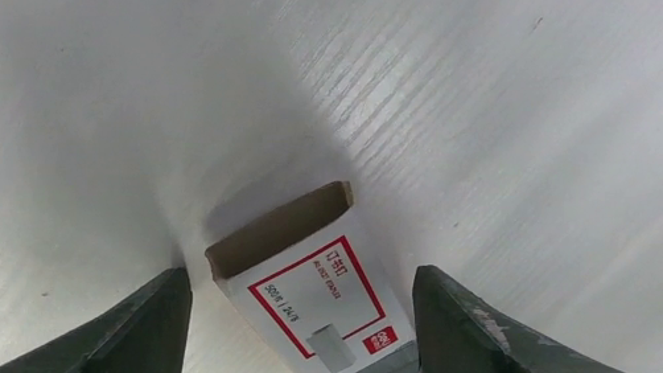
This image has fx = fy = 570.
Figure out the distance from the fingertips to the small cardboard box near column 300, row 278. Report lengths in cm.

0.8 centimetres

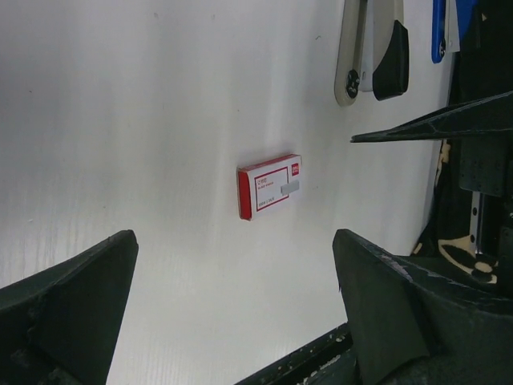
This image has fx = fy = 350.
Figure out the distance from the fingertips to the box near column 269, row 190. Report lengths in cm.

12.9 centimetres

